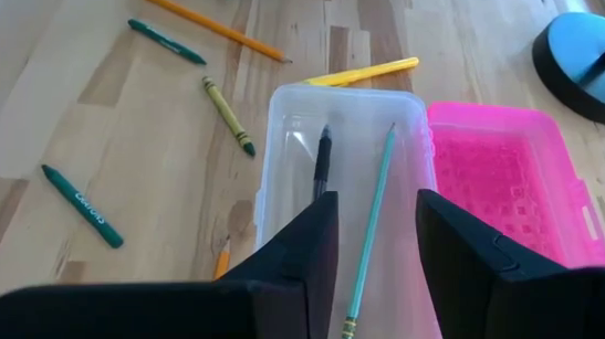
[request] From the camera's view, which side of the yellow crayon @ (x=222, y=108) faces away from the green crayon @ (x=71, y=193), left or right, so a sideways reach there won't hit the green crayon @ (x=71, y=193)?
[reply] Right
[request] With a dark bar growing down from the image's top, would the yellow crayon @ (x=222, y=108) stay uncovered longer than the teal pencil @ (x=353, y=313)?
[reply] No
[request] Suppose the photo is turned upside down. Does the green crayon @ (x=71, y=193) end up nearer the top than the teal pencil @ (x=353, y=313)?
[reply] No
[request] To tow the teal pencil @ (x=353, y=313) over to the pen @ (x=139, y=27), which way should the robot drag it, left or right?
[reply] Left
[request] Going left to right through the image, is the teal pencil @ (x=353, y=313) the first of the yellow crayon @ (x=222, y=108) and the teal pencil @ (x=353, y=313) you would count?
[reply] No
[request] Would you agree or disagree with calling it a mistake to say the green crayon @ (x=71, y=193) is right of the gripper from the camera's view?
[reply] Agree
